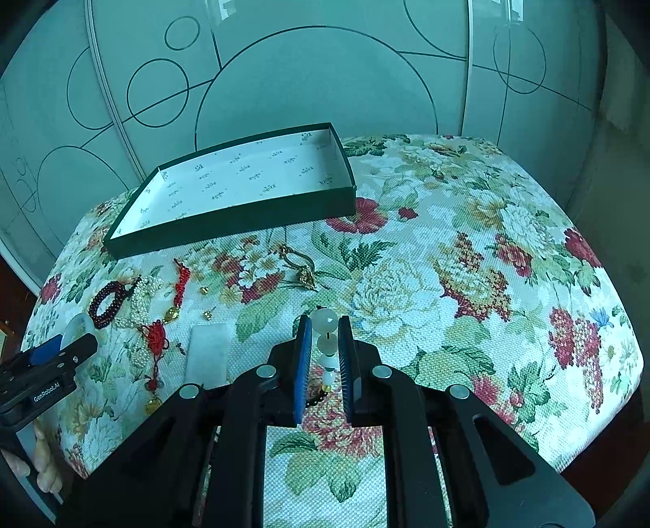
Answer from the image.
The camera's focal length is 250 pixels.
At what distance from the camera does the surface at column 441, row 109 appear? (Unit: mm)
400 mm
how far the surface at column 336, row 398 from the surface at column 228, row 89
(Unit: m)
0.485 m
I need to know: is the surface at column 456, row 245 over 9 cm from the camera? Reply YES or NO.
YES
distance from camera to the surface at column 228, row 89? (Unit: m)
0.349 m
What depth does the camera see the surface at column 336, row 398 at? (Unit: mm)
143 mm
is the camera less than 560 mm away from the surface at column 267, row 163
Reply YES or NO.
YES
